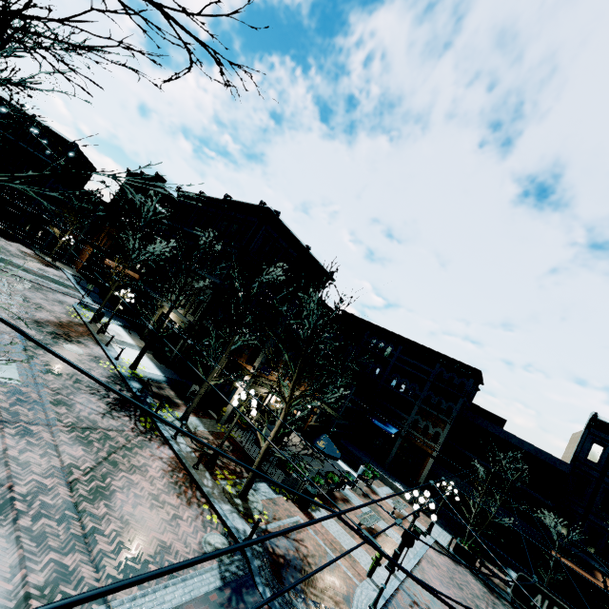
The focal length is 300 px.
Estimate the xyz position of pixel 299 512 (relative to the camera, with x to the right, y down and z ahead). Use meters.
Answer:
(-0.24, 9.37, 13.73)

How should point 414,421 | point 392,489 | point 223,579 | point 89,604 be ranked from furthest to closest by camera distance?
1. point 414,421
2. point 392,489
3. point 223,579
4. point 89,604

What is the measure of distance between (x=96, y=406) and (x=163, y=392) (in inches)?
200

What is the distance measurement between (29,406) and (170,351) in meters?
12.5

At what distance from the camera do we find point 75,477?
351 inches

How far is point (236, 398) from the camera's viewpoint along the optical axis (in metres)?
13.7

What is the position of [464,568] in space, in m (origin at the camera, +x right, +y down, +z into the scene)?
(9.72, 16.00, 18.45)

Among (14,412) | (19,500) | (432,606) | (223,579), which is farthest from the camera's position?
(432,606)

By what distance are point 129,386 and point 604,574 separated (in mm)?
34000

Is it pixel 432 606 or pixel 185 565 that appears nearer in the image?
pixel 185 565

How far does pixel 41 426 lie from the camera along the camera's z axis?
396 inches

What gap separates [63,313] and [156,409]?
12.8 meters

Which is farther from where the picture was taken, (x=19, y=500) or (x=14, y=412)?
(x=14, y=412)

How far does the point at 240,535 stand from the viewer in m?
10.2

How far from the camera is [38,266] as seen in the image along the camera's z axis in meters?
30.4

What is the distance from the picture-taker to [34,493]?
7746mm

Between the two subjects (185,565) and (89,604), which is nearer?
(185,565)

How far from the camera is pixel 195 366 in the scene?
23.9 metres

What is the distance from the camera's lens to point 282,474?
1614cm

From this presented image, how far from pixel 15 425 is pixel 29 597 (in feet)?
18.4

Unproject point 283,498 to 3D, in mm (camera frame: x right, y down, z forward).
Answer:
(-992, 8973, 14109)

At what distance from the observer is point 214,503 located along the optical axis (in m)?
11.0

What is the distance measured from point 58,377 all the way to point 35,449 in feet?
17.6
